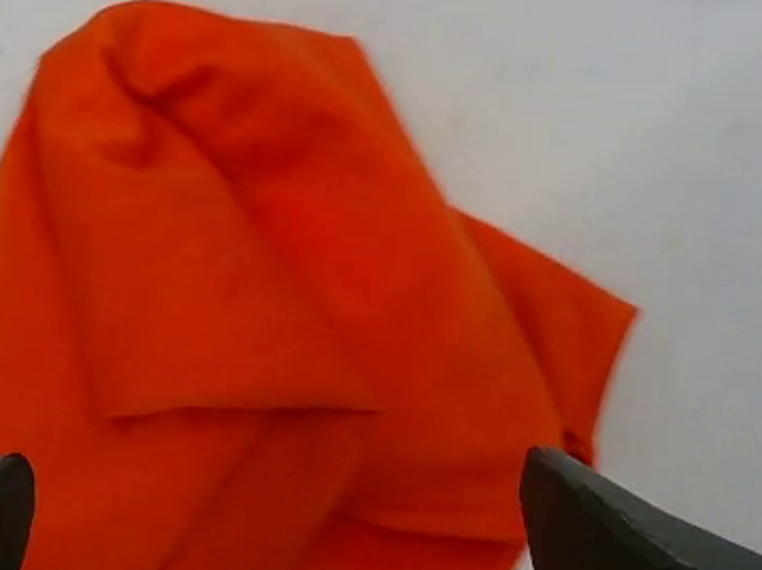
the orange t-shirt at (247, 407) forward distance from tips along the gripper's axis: 66 millimeters
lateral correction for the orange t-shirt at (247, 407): left
